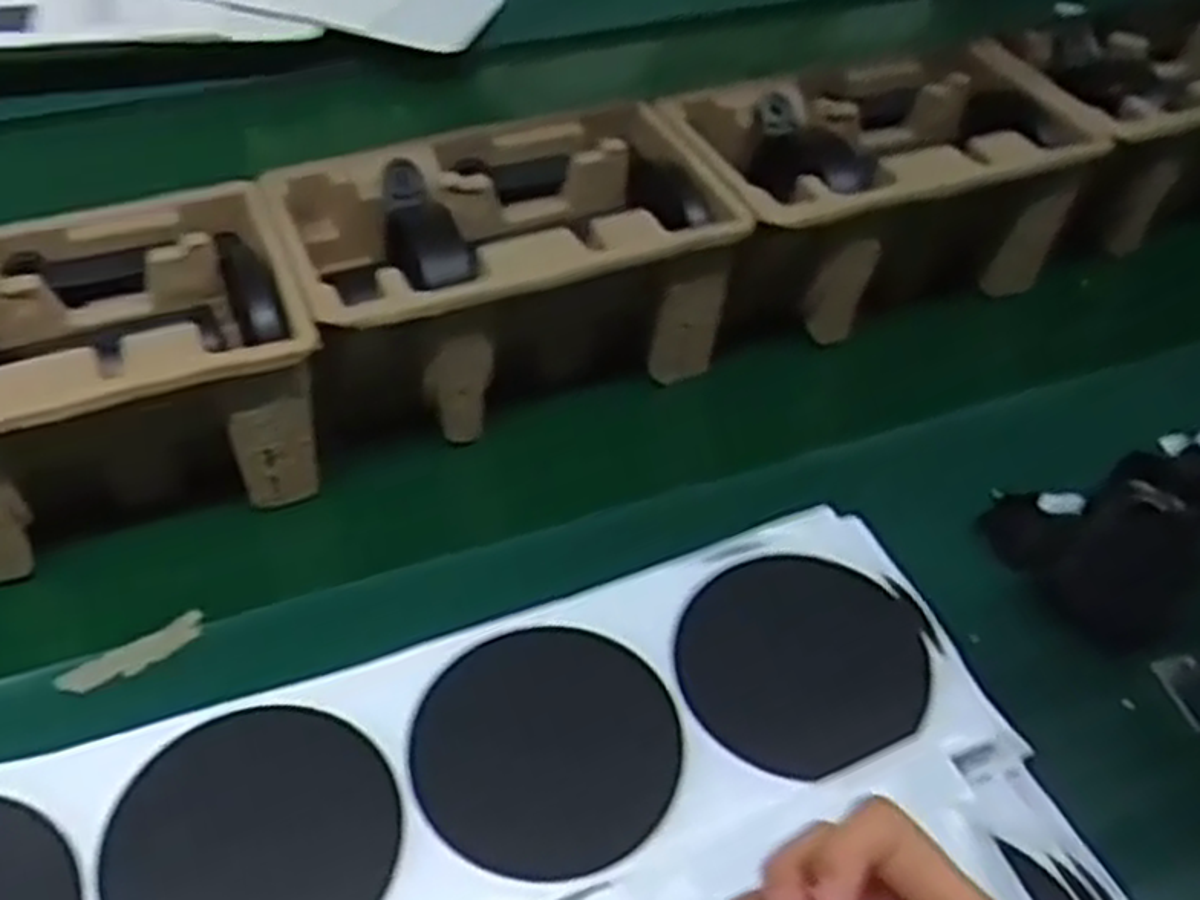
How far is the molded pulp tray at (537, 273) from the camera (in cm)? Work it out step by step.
Opposite edges: (312, 313), (752, 217)
Physical size ≈ 24.4 cm
Size in the image = sqrt((752 - 312)^2 + (313 - 217)^2) = 450 px
Focal length ≈ 1110 px
Depth = focal length * physical size / size in the image = 1110 * 24.4 / 450 = 60.2 cm
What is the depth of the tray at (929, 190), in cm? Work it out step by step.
Opposite edges: (662, 107), (1109, 147)
Physical size ≈ 26.9 cm
Size in the image = sqrt((1109 - 662)^2 + (147 - 107)^2) = 449 px
Depth = focal length * physical size / size in the image = 1110 * 26.9 / 449 = 66.5 cm
